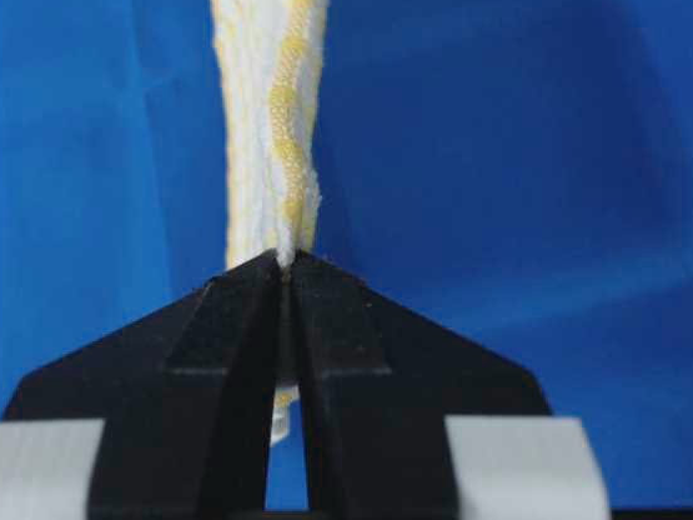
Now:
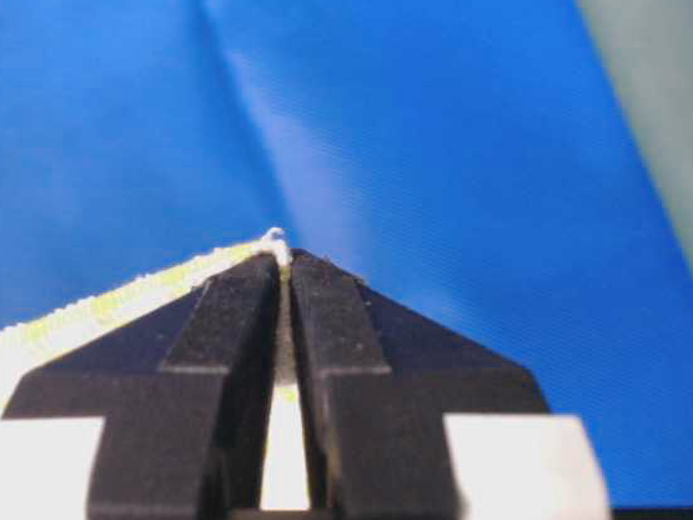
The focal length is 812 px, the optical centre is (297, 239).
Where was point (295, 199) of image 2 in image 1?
out of view
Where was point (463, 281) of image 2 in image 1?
out of view
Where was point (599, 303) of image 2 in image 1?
out of view
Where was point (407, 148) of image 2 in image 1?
out of view
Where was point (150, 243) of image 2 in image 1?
out of view
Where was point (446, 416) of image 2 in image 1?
on the gripper
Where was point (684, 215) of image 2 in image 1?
out of view
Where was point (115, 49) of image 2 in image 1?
out of view
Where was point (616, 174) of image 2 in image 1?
out of view
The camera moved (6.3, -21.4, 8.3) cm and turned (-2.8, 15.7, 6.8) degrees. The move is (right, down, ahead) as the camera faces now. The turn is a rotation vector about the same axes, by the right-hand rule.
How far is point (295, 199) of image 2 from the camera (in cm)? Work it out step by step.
In image 1: out of view, so can't triangulate
Estimated depth ~ 27.5 cm
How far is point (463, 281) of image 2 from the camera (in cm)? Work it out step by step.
In image 1: out of view, so can't triangulate
Estimated depth ~ 27.1 cm
